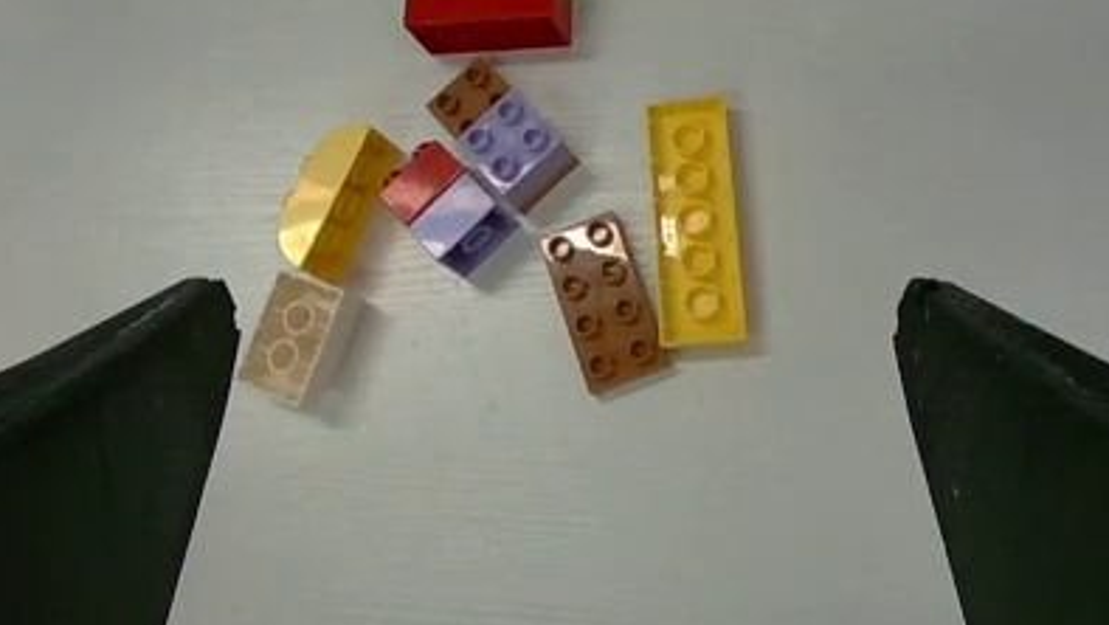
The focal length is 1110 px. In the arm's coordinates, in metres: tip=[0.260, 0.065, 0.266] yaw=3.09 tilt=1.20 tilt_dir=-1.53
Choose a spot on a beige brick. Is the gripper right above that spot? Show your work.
Beige brick: pixel (296, 330)
Going straight down, the gripper lands at: (754, 446)
Error right in the image ≈ -0.172 m
Error up in the image ≈ 0.045 m
Image right, in the arm's axes = (cos(yaw), sin(yaw)) = (cos(3.09), sin(3.09)) = (-0.999, 0.052)
Image up, in the arm's axes = (-sin(yaw), cos(yaw)) = (-0.052, -0.999)
Move = error right * image right + error up * image up = -0.172 * (-0.999, 0.052) + 0.045 * (-0.052, -0.999) = (0.169, -0.054) m
Target = tip + move = (0.260, 0.065) + (0.169, -0.054) = (0.429, 0.011) m
Length of the move = sqrt(0.169^2 + (-0.054)^2) = 0.177 m
Lined up (within 0.02 m)? 0.177 >= 0.02, so no
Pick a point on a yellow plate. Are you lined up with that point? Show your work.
Yellow plate: pixel (699, 218)
Going straight down, the gripper lands at: (754, 446)
Error right in the image ≈ -0.015 m
Error up in the image ≈ 0.083 m
Image right, in the arm's axes = (cos(yaw), sin(yaw)) = (cos(3.09), sin(3.09)) = (-0.999, 0.052)
Image up, in the arm's axes = (-sin(yaw), cos(yaw)) = (-0.052, -0.999)
Move = error right * image right + error up * image up = -0.015 * (-0.999, 0.052) + 0.083 * (-0.052, -0.999) = (0.011, -0.084) m
Target = tip + move = (0.260, 0.065) + (0.011, -0.084) = (0.271, -0.019) m
Length of the move = sqrt(0.011^2 + (-0.084)^2) = 0.085 m
Lined up (within 0.02 m)? 0.085 >= 0.02, so no
